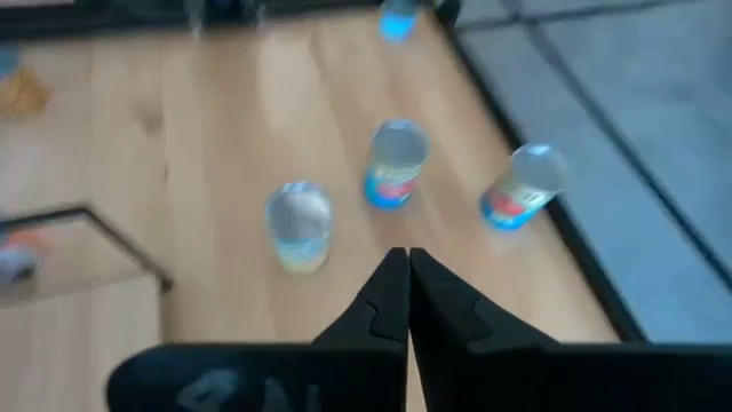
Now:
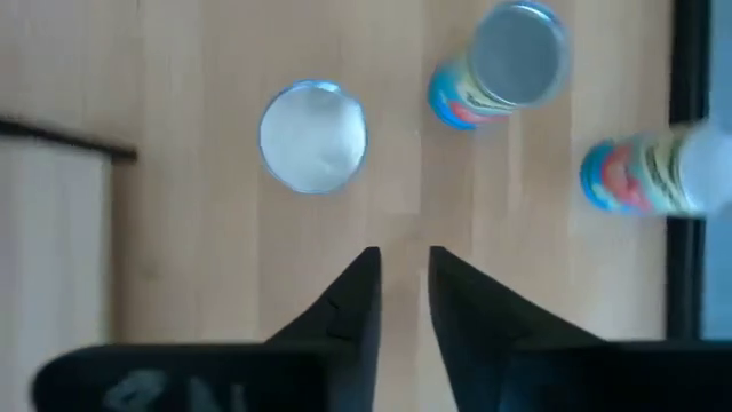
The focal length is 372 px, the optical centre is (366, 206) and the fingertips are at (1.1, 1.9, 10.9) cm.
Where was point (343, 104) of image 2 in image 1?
[310, 191]
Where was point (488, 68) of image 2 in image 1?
[387, 153]
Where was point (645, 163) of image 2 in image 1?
[505, 183]
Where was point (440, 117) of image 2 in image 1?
[377, 205]
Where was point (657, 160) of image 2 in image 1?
[510, 180]
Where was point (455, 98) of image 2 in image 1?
[379, 182]
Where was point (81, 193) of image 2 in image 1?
[144, 309]
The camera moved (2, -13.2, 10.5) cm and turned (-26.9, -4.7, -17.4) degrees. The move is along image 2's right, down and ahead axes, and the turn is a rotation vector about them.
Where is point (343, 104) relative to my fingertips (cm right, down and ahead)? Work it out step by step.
In image 1: (310, 191)
Lens distortion: small
Without the rotation = (310, 191) rotated by (26.9, 4.7, 17.4) degrees = (372, -13)
Shift in y = -13 - 104 = -117 px
Pixels from centre = -13 - 206 = -219 px
Depth = (focal length * move down - pixels from centre * move ahead) / shift = (372 * (-13.2) - (-219) * 10.5) / (-117) = (-4910.4 - (-2299.5)) / (-117) = -2610.9 / (-117) = 22.3 cm
Right of the camera = (x - centre x) * depth / focal length = (343 - 366) * 22.3 / 372 = -1.4 cm
Down from the camera = (y - centre y) * depth / focal length = (104 - 206) * 22.3 / 372 = -6.1 cm
Offset = (right, down, depth) - fingertips = (-1.4, -6.1, 22.3) - (1.1, 1.9, 10.9) = (-2.5, -8.0, 11.4) cm
Between the fingers? no
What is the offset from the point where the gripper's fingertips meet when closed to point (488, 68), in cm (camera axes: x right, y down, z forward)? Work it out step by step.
In image 1: (387, 153)
Lens distortion: small
Without the rotation = (387, 153) rotated by (26.9, 4.7, 17.4) degrees = (474, -36)
Shift in y = -36 - 68 = -104 px
Pixels from centre = -36 - 206 = -242 px
Depth = (focal length * move down - pixels from centre * move ahead) / shift = (372 * (-13.2) - (-242) * 10.5) / (-104) = (-4910.4 - (-2541)) / (-104) = -2369.4 / (-104) = 22.8 cm
Right of the camera = (x - centre x) * depth / focal length = (488 - 366) * 22.8 / 372 = 7.5 cm
Down from the camera = (y - centre y) * depth / focal length = (68 - 206) * 22.8 / 372 = -8.5 cm
Offset = (right, down, depth) - fingertips = (7.5, -8.5, 22.8) - (1.1, 1.9, 10.9) = (6.4, -10.4, 11.9) cm
Between the fingers? no
